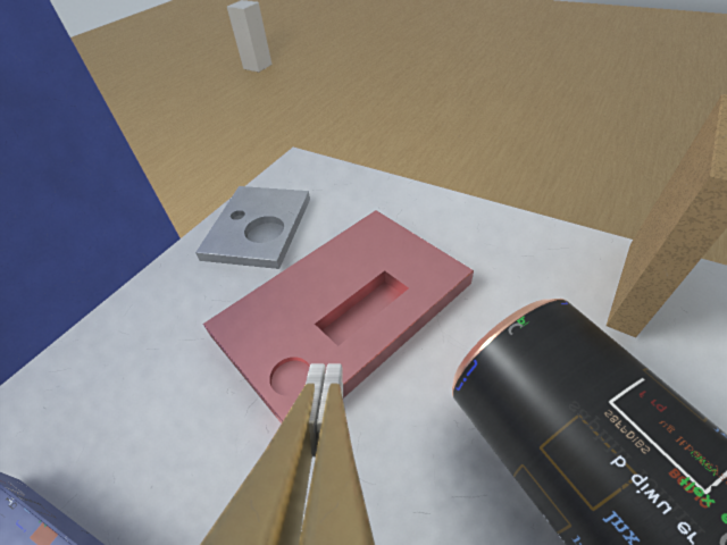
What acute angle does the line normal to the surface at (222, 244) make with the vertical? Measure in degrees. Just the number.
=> 0
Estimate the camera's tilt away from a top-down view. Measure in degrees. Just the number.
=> 42
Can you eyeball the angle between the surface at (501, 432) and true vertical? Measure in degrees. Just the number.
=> 15
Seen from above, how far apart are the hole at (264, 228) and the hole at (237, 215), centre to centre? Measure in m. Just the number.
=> 0.032
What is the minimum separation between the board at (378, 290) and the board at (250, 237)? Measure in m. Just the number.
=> 0.016
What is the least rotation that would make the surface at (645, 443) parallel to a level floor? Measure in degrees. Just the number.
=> 11
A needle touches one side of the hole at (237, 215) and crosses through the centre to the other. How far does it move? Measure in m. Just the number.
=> 0.012
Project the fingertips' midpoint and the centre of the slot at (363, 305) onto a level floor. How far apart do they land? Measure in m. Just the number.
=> 0.079
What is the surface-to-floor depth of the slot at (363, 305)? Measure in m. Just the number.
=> 0.012
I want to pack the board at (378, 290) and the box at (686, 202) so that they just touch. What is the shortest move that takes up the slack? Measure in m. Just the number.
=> 0.086
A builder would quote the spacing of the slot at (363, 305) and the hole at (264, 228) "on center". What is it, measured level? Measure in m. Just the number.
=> 0.116
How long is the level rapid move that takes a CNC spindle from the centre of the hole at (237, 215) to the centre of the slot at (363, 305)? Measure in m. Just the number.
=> 0.147
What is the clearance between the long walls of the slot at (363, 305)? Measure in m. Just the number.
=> 0.023
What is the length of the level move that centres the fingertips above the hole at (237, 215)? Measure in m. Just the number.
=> 0.204
